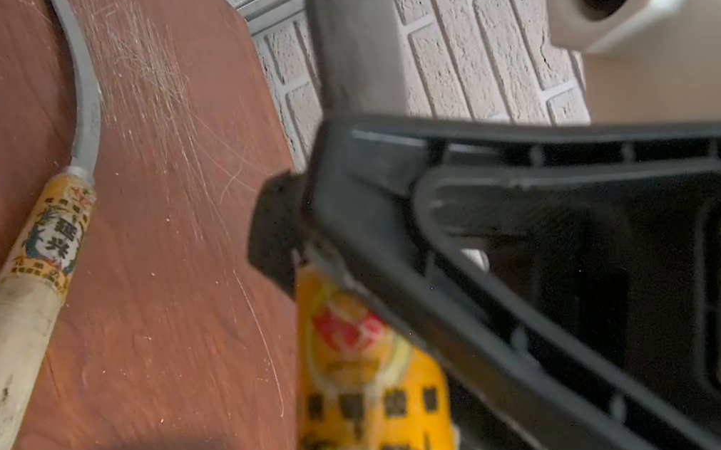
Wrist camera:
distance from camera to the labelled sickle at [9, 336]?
The camera is 16.9 centimetres from the labelled sickle at [9, 336].
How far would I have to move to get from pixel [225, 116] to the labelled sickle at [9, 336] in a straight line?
They're about 33.6 centimetres apart.
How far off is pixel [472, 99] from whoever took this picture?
About 63.1 centimetres from the camera.
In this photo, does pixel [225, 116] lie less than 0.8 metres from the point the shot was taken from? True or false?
true
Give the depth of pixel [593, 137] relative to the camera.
Around 7.1 centimetres.
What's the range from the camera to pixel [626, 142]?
Pixel [626, 142] sits about 7.4 centimetres away.
